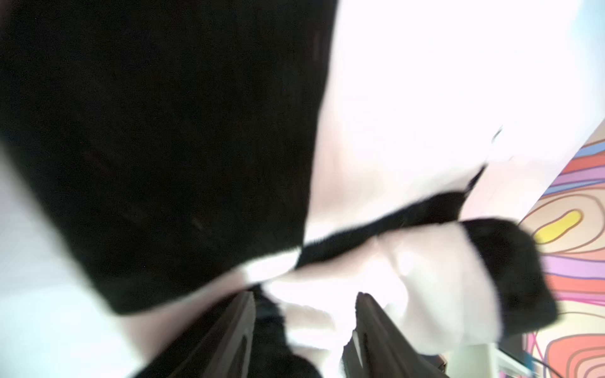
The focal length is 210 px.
farther object (point (x=54, y=236) | point (x=461, y=42)): point (x=461, y=42)
depth of point (x=324, y=106) (cm): 8
depth to point (x=518, y=202) (cm): 35
front-most of point (x=109, y=338), point (x=530, y=40): point (x=109, y=338)
point (x=66, y=19) depth value (cm): 4
